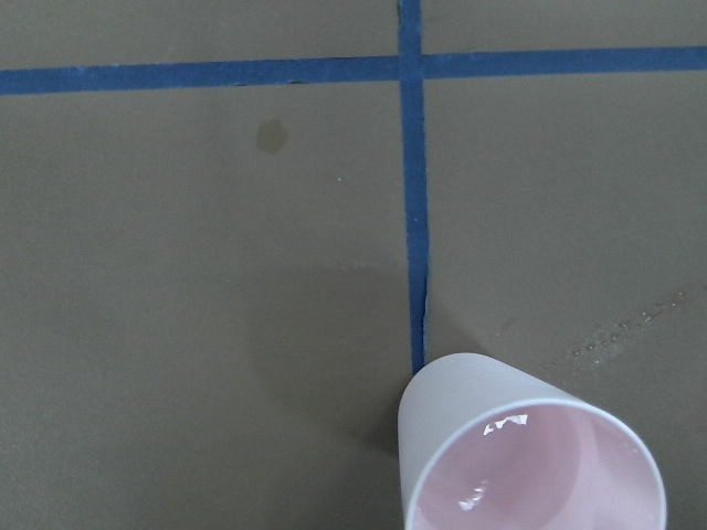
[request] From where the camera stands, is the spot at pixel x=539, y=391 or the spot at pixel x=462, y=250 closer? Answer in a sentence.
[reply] It looks like the spot at pixel x=539, y=391 is nearer.
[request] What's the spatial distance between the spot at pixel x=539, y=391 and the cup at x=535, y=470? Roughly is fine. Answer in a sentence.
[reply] They're about 69 mm apart.
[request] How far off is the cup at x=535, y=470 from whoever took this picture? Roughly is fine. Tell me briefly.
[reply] Approximately 220 mm.
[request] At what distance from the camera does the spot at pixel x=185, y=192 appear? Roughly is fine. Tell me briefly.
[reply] Estimated at 215 mm.
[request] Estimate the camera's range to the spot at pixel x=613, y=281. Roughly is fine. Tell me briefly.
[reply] Looks like 229 mm.
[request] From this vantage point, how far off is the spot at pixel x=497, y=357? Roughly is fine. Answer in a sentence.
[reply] The depth is 230 mm.
